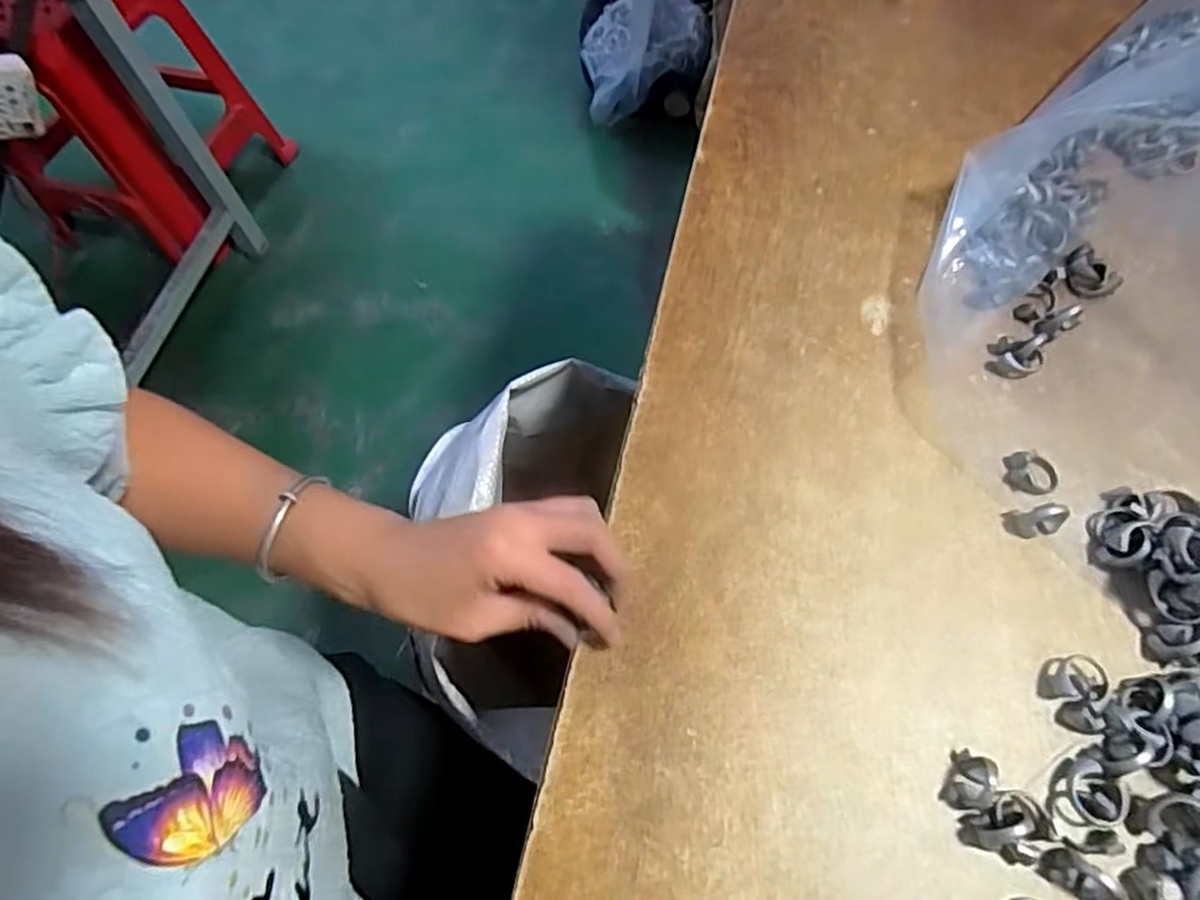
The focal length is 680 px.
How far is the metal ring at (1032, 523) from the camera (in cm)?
35.4
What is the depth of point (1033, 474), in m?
0.37
